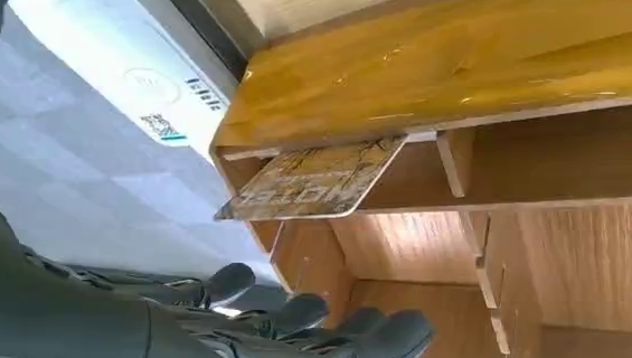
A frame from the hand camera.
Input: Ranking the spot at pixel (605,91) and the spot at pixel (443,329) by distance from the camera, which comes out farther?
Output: Between the spot at pixel (443,329) and the spot at pixel (605,91), the one that lies farther from the camera is the spot at pixel (443,329).
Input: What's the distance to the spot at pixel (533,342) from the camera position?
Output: Looking through the camera, the spot at pixel (533,342) is about 8.8 in away.
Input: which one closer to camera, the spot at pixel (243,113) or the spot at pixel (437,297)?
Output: Between the spot at pixel (243,113) and the spot at pixel (437,297), the lens is nearest to the spot at pixel (243,113).
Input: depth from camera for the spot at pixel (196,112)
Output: The distance from the camera to the spot at pixel (196,112) comes out to 10.1 in.
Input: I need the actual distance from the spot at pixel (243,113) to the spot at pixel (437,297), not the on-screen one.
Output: In the real scene, the spot at pixel (243,113) and the spot at pixel (437,297) are separated by 5.4 in, point to point.
